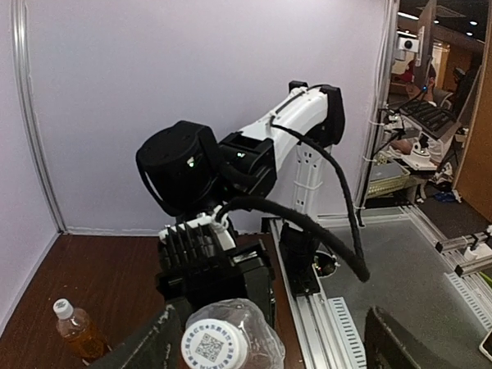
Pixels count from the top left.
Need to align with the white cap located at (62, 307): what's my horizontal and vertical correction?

322 mm left, 221 mm down

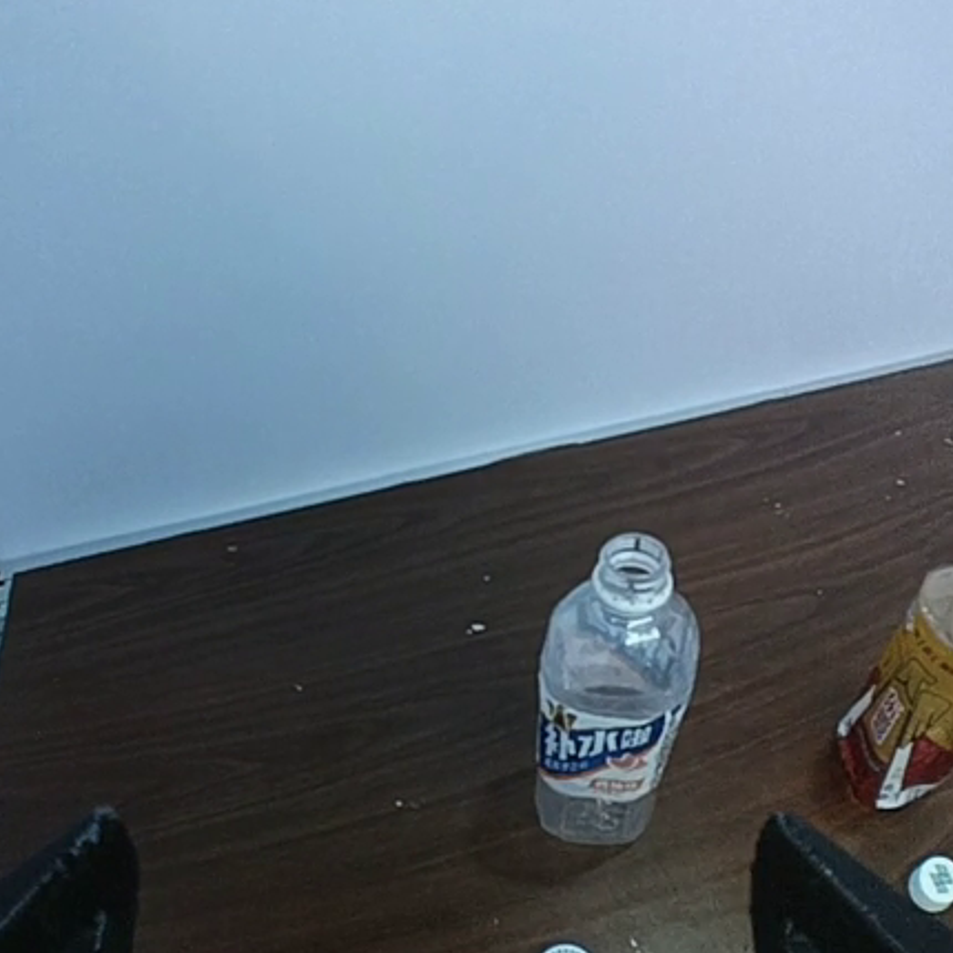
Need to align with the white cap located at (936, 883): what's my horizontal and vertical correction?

269 mm right, 237 mm down

